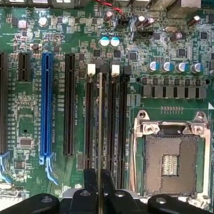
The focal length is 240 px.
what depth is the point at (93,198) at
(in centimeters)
around 10.6 cm

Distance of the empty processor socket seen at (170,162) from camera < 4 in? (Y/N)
N

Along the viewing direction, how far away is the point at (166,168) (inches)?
around 9.1 in

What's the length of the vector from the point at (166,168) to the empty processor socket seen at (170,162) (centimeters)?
around 0.6 cm

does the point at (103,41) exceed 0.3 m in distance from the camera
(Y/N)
N

